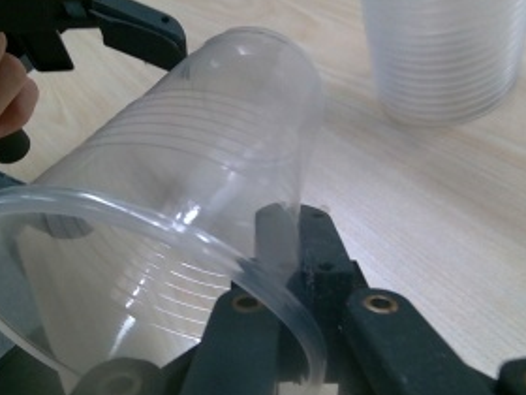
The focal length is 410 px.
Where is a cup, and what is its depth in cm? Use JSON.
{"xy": [446, 32], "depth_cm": 16.5}
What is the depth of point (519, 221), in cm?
16.4
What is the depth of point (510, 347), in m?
0.141
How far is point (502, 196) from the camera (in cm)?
17.2
